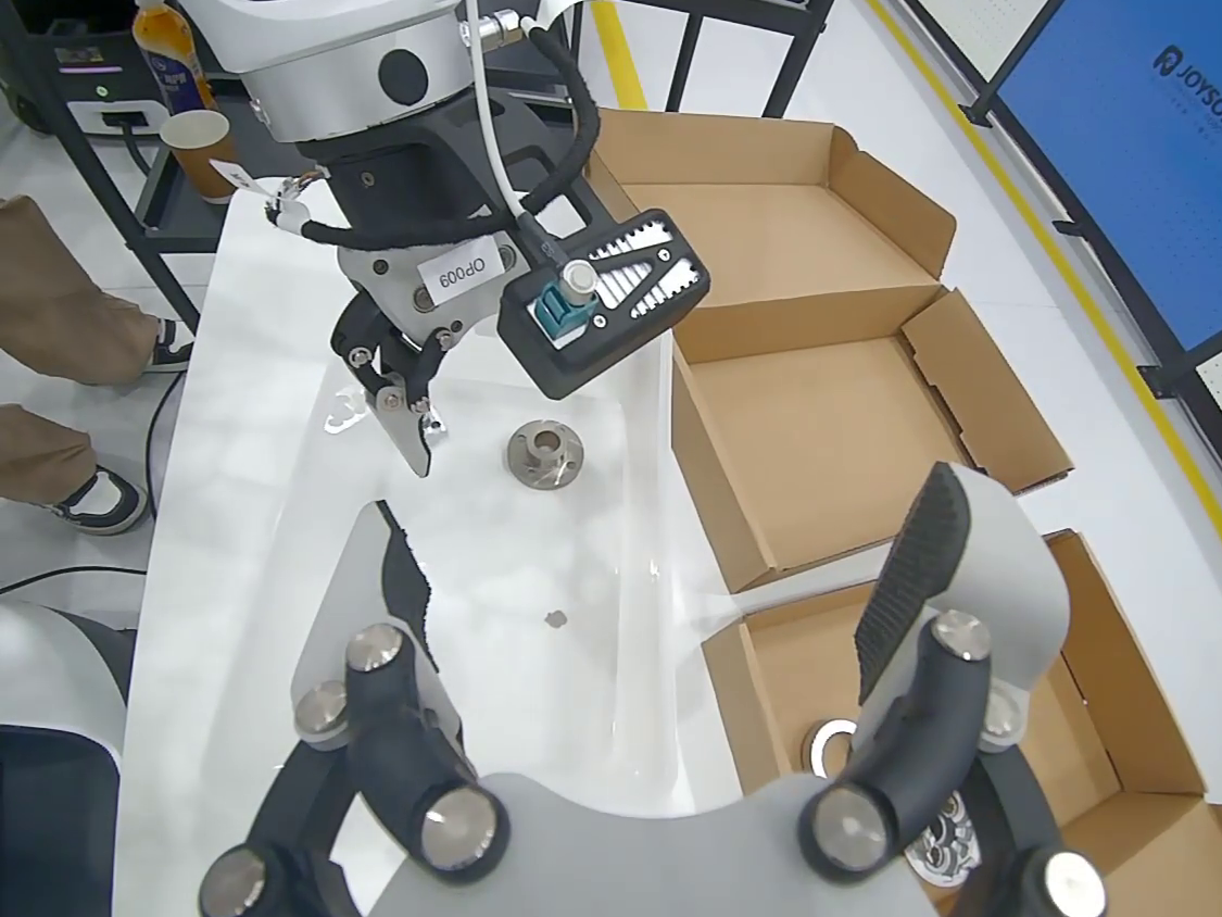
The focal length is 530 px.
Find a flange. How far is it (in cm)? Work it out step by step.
Position in the image: (546, 451)
Edge pixels: (506, 455), (583, 455)
Apparent size = 583 - 506 = 77 px
Actual size ~ 5.4 cm
Depth = focal length * actual size / apparent size = 530 * 5.4 / 77 = 37.2 cm
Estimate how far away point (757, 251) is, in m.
0.492
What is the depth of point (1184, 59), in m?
1.297
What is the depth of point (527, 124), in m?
0.179
